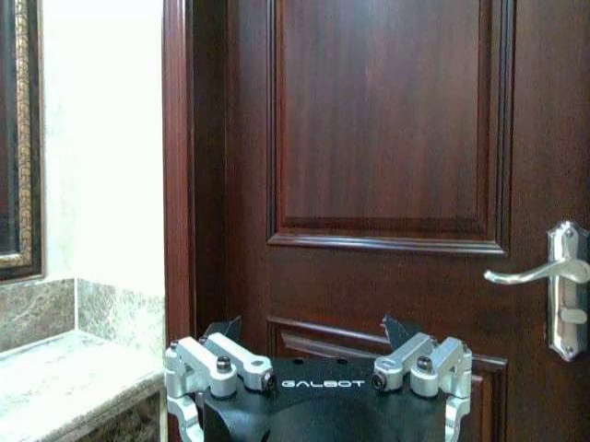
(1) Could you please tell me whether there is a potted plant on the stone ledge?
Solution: No, there isn't.
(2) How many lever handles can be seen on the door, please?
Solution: There is one lever handle on the door.
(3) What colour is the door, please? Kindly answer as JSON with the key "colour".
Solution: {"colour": "brown"}
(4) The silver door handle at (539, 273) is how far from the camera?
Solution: around 41 cm
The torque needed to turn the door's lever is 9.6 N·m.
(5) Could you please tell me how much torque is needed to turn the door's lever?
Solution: 9.6 N·m
